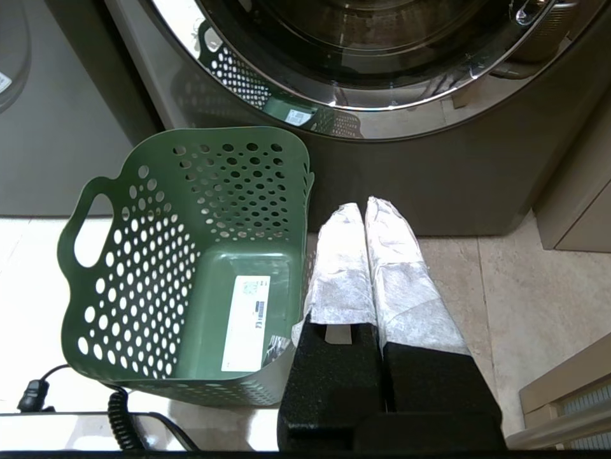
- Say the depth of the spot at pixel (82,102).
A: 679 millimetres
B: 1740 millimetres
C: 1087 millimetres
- A
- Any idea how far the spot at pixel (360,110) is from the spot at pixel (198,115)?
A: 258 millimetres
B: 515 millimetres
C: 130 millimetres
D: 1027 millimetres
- A
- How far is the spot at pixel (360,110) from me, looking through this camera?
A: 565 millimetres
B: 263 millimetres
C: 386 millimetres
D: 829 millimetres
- A
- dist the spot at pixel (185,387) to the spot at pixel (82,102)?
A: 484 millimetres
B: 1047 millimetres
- A
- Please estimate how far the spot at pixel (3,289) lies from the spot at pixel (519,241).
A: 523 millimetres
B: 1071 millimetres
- B
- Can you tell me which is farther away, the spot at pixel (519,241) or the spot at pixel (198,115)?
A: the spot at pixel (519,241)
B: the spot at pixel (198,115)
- A
